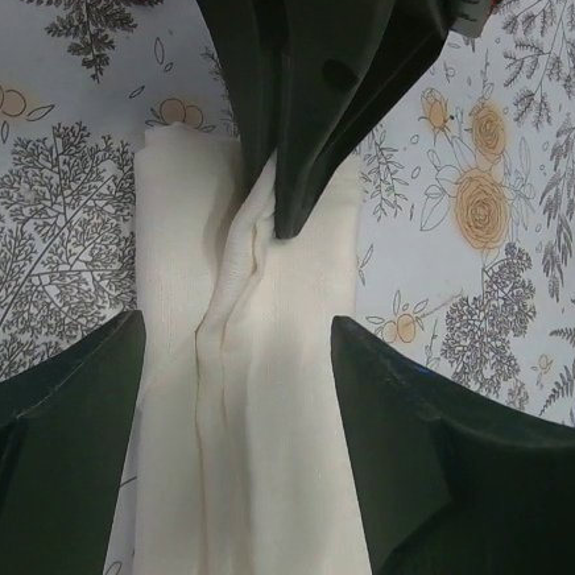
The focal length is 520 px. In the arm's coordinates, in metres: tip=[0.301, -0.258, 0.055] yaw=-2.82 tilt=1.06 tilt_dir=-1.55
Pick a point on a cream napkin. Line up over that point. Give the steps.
Cream napkin: at (245, 492)
Spot straight below the gripper: (209, 324)
Gap right in the image ≈ 0.014 m
Gap up in the image ≈ -0.054 m
Image right, in the arm's axes = (cos(yaw), sin(yaw)) = (cos(-2.82), sin(-2.82)) = (-0.949, -0.316)
Image up, in the arm's axes = (-sin(yaw), cos(yaw)) = (0.316, -0.949)
Move = gap right × image right + gap up × image up = 0.014 × (-0.949, -0.316) + (-0.054) × (0.316, -0.949) = (-0.030, 0.047) m
New position = tip + move = (0.301, -0.258) + (-0.030, 0.047) = (0.271, -0.211) m
Length of the move = √((-0.030)² + 0.047²) = 0.056 m
Lined up before the move (within 0.02 m)? 0.056 ≥ 0.02, so no
